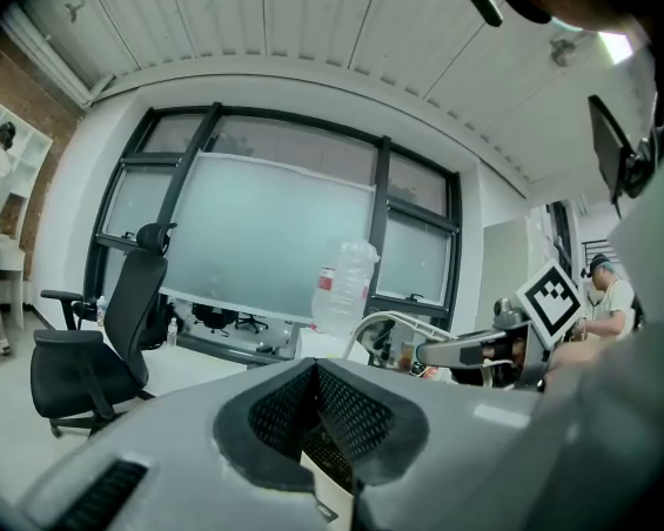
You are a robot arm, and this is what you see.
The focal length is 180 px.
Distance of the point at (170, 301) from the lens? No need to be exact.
4ft.
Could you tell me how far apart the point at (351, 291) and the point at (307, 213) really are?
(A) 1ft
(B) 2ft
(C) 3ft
C
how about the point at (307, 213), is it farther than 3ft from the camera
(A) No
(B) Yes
B
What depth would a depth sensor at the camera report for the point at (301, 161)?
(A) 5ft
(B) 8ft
A
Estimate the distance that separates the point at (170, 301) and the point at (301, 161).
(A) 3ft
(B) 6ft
B
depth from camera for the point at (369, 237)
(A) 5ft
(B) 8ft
A
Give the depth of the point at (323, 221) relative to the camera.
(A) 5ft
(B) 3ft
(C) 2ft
A
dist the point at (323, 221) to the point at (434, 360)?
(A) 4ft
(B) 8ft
A
